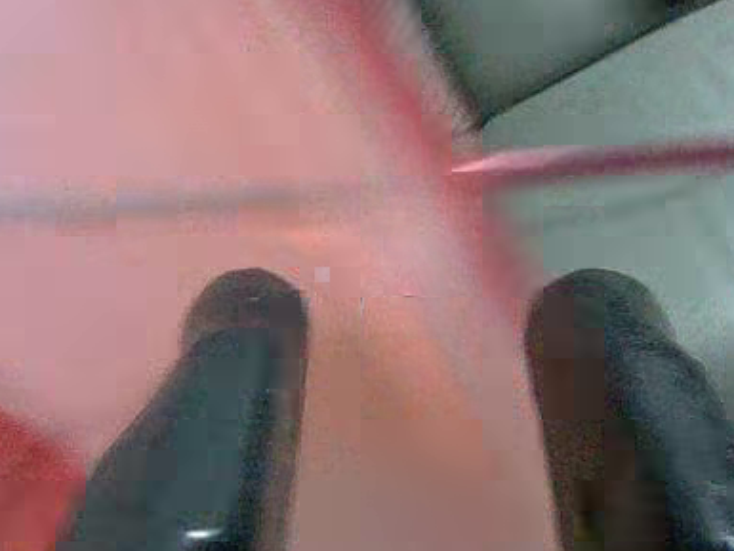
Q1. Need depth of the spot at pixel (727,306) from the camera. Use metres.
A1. Its depth is about 0.529 m.

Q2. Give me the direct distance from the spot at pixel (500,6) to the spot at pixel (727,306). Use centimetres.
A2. I'd say 51.6 cm.

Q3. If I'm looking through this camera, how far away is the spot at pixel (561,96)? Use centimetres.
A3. Estimated at 87.1 cm.

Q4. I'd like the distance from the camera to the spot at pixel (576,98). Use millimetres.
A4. Estimated at 847 mm.

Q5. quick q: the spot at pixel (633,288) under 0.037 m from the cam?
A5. Nope.

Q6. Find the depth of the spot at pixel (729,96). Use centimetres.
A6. I'd say 69.9 cm.

